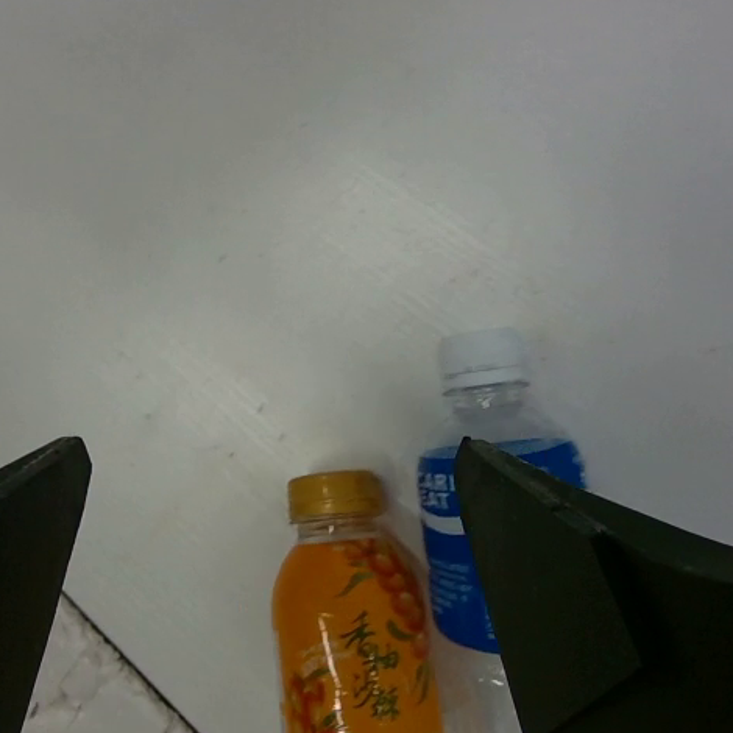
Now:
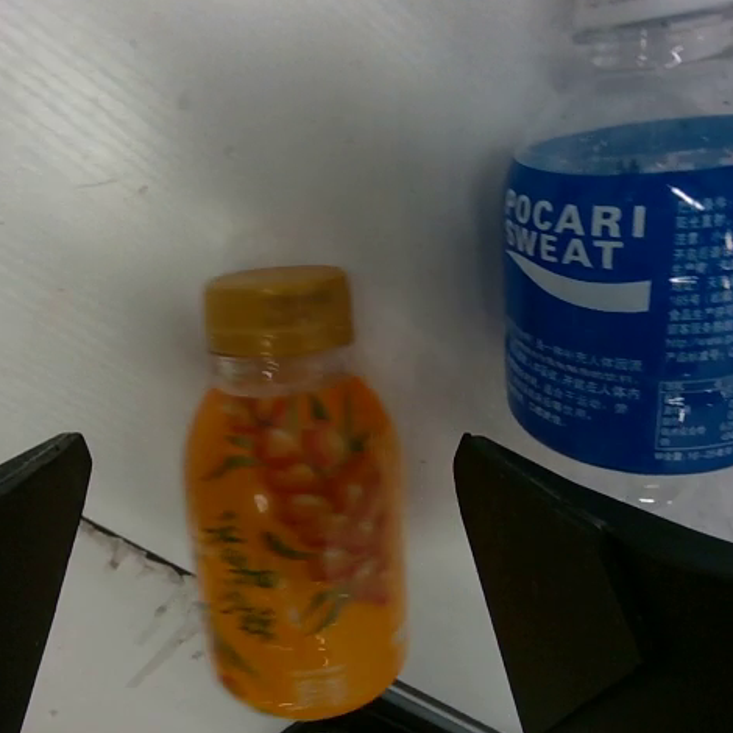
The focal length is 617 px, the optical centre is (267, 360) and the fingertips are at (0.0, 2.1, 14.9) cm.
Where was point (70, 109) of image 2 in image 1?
[200, 408]
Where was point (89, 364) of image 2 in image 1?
[182, 560]
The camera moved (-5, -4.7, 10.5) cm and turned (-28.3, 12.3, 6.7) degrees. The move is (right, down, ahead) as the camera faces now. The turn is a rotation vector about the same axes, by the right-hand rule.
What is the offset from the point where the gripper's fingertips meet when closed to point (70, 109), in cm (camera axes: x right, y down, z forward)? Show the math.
Same point in image 1: (200, 408)
Lens distortion: small
With the camera's turn undone = (200, 408) rotated by (28.3, -12.3, -6.7) degrees = (33, 99)
Disparity in x = 33 - 70 = -37 px
Pixels from centre = 33 - 267 = -234 px
Depth = (focal length · move right - pixels from centre · move ahead) / disparity = (617 · (-5) - (-234) · 10.5) / (-37) = (-3085 - (-2457)) / (-37) = -628 / (-37) = 17.0 cm
Right of the camera = (x - centre x) · depth / focal length = (70 - 267) · 17.0 / 617 = -5.4 cm
Down from the camera = (y - centre y) · depth / focal length = (109 - 360) · 17.0 / 617 = -6.9 cm
Offset = (right, down, depth) - fingertips = (-5.4, -6.9, 17.0) - (0.0, 2.1, 14.9) = (-5.4, -9.0, 2.1) cm
Between the fingers? no
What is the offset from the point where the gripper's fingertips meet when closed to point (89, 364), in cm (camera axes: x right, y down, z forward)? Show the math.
Same point in image 1: (182, 560)
Lens distortion: small
With the camera's turn undone = (182, 560) rotated by (28.3, -12.3, -6.7) degrees = (51, 266)
Disparity in y = 266 - 364 = -98 px
Pixels from centre = 266 - 360 = -94 px
Depth = (focal length · move down - pixels from centre · move ahead) / disparity = (617 · (-4.7) - (-94) · 10.5) / (-98) = (-2899.9 - (-987)) / (-98) = -1912.9 / (-98) = 19.5 cm
Right of the camera = (x - centre x) · depth / focal length = (89 - 267) · 19.5 / 617 = -5.6 cm
Down from the camera = (y - centre y) · depth / focal length = (364 - 360) · 19.5 / 617 = 0.1 cm
Offset = (right, down, depth) - fingertips = (-5.6, 0.1, 19.5) - (0.0, 2.1, 14.9) = (-5.6, -2.0, 4.6) cm
Between the fingers? no
